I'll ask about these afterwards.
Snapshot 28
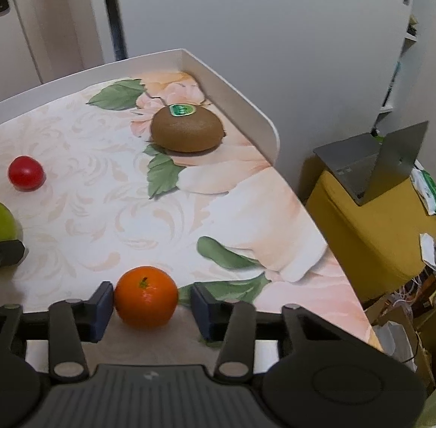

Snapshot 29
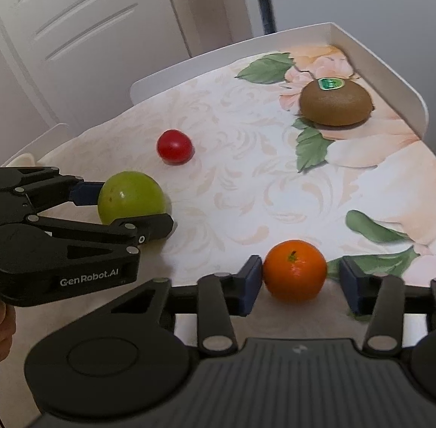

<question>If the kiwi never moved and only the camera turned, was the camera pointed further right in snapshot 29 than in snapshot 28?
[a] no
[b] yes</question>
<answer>[a]</answer>
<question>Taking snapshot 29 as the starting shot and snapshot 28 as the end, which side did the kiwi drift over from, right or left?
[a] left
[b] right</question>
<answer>[b]</answer>
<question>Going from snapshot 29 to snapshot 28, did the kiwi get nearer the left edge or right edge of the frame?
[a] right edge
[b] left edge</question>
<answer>[b]</answer>
